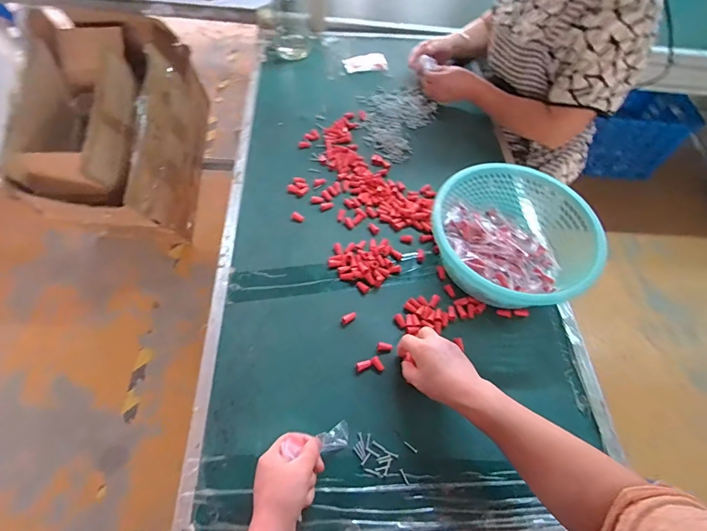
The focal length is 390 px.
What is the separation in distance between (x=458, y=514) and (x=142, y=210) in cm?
115.8

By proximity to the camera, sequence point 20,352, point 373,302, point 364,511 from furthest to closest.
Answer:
1. point 20,352
2. point 373,302
3. point 364,511

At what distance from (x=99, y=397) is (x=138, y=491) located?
15.67 inches

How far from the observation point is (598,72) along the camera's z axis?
2.539ft

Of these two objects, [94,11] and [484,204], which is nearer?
[484,204]

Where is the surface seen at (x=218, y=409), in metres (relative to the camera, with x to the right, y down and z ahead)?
(-0.190, 0.202, 0.548)

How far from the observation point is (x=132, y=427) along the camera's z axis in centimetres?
120.8

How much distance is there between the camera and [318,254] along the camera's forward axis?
0.700 meters

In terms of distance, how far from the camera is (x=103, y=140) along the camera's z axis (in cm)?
111.3

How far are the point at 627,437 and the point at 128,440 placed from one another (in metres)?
1.761

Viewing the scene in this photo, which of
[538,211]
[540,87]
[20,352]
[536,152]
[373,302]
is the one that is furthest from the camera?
[20,352]

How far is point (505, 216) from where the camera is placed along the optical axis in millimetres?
756

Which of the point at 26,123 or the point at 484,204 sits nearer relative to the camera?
the point at 484,204

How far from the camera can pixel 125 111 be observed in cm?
123.5

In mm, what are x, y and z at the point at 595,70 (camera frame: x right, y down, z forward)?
(480, -387, 774)

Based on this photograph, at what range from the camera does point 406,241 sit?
738 millimetres

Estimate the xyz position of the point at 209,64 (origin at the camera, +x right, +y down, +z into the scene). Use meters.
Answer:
(-0.821, -1.150, 2.231)

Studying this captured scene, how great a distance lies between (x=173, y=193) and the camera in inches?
52.56

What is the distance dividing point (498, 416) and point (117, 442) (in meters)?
1.182

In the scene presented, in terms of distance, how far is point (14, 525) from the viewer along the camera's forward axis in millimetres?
1036

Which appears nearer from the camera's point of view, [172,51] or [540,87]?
[540,87]

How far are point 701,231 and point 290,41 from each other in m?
2.327

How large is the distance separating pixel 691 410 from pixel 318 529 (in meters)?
1.563
